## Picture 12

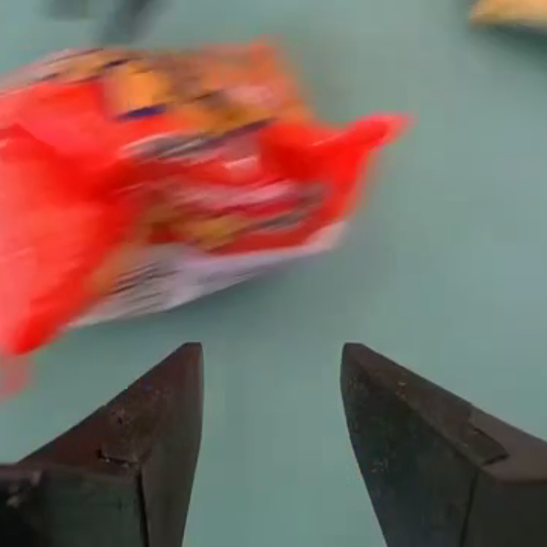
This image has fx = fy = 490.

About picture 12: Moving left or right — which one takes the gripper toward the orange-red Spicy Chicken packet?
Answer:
left
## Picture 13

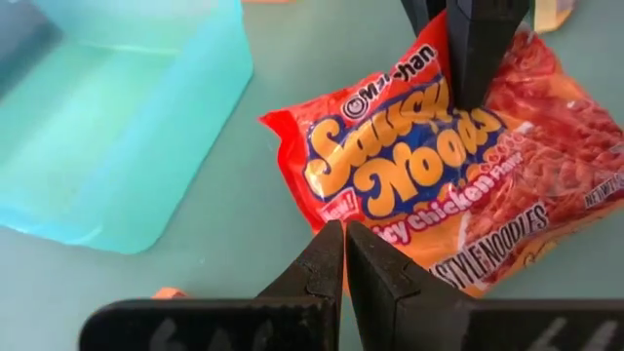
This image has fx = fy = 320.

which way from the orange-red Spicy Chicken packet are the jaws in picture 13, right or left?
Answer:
left
